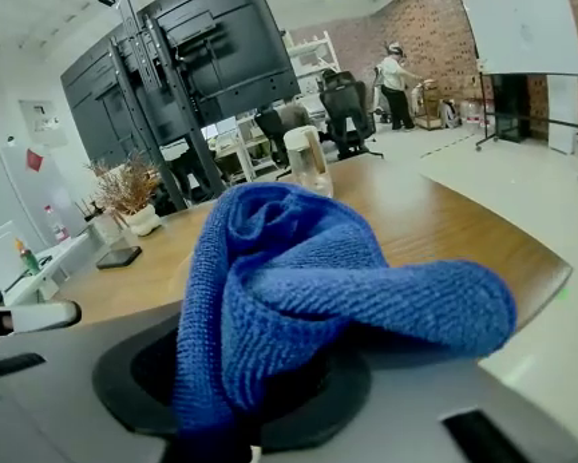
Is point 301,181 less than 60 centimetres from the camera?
Yes.

